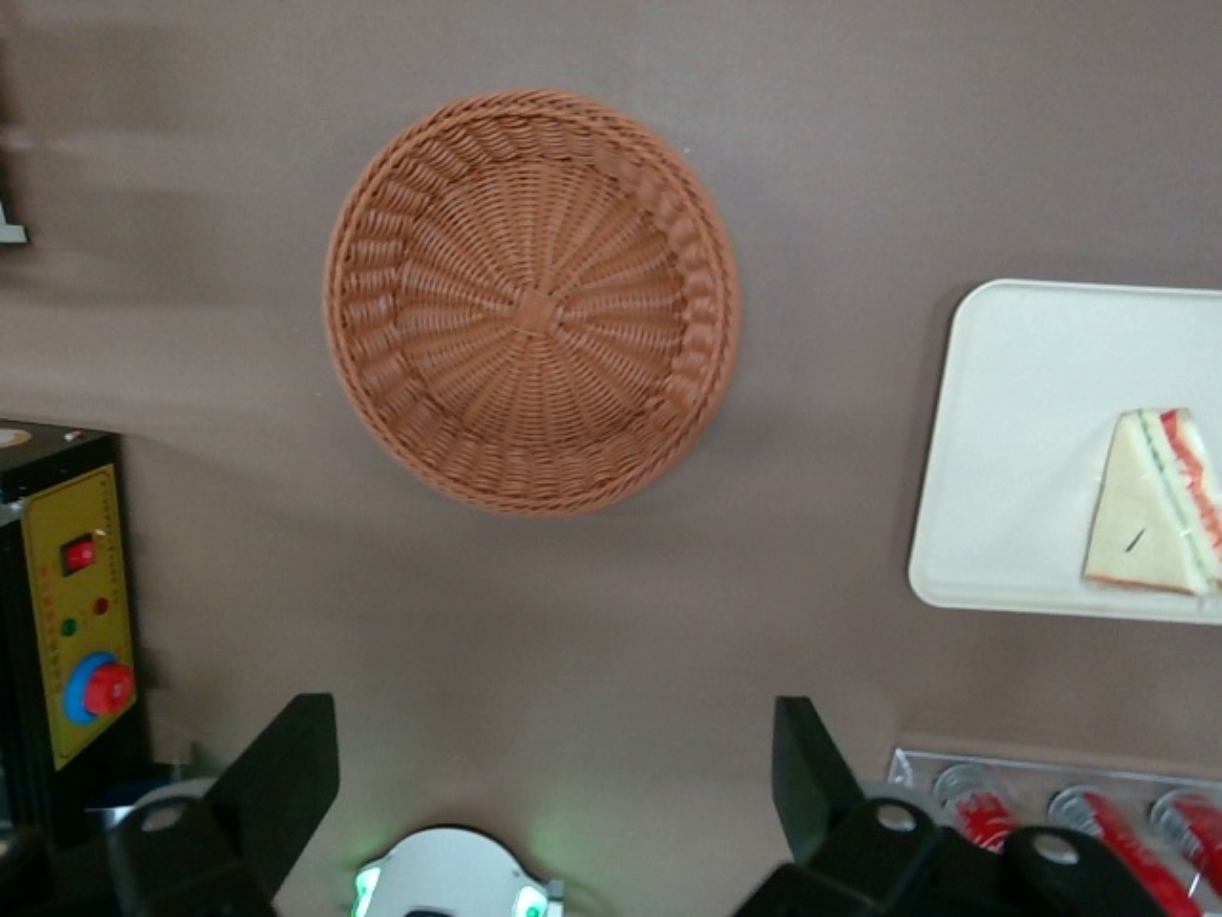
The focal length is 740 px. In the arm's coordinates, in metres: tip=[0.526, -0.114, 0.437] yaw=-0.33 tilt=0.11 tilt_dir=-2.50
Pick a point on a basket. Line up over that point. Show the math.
Basket: at (531, 277)
Going straight down, the gripper lands at: (631, 394)
Offset right in the picture ≈ -0.073 m
Offset up in the picture ≈ 0.089 m
Picture right, in the arm's axes = (cos(yaw), sin(yaw)) = (cos(-0.33), sin(-0.33)) = (0.946, -0.324)
Picture up, in the arm's axes = (-sin(yaw), cos(yaw)) = (0.324, 0.946)
Move = offset right · picture right + offset up · picture up = -0.073 · (0.946, -0.324) + 0.089 · (0.324, 0.946) = (-0.040, 0.108) m
Target = tip + move = (0.526, -0.114) + (-0.040, 0.108) = (0.486, -0.006) m
Distance to move = √((-0.040)² + 0.108²) = 0.115 m
Lined up to begin with (within 0.02 m)? 0.115 ≥ 0.02, so no
